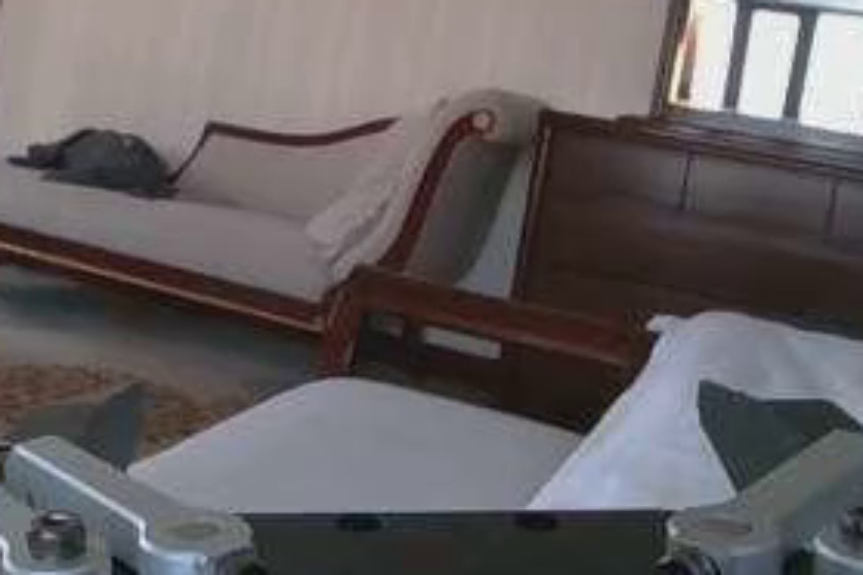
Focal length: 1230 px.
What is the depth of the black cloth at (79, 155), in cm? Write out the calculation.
Real size ~ 47.6 cm
Edges: (31, 147), (168, 170)
Size in the image = sqrt((168 - 31)**2 + (170 - 147)**2) = 139 px
Depth = focal length * real size / size in the image = 1230 * 47.6 / 139 = 421.2 cm
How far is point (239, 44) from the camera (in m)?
4.108
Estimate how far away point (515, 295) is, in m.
3.293
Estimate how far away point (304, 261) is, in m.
3.271
